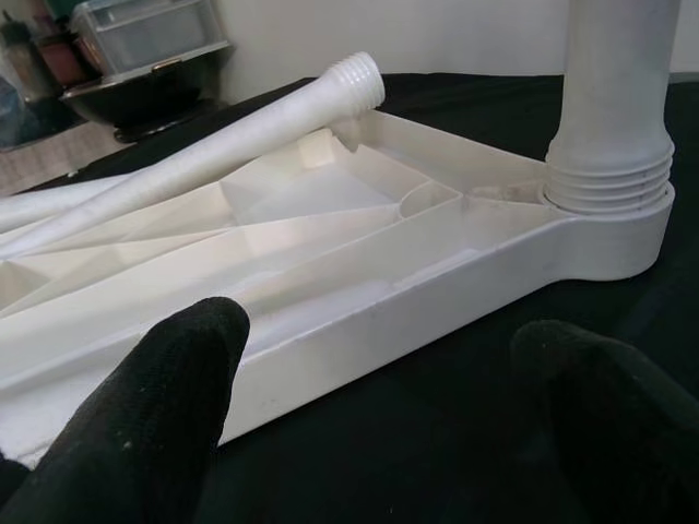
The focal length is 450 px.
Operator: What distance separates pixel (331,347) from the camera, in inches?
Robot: ~6.7 inches
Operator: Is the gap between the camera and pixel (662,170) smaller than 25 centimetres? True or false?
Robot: true
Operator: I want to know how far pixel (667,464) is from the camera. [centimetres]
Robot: ~6.1 centimetres
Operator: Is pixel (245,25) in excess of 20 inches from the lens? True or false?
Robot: true
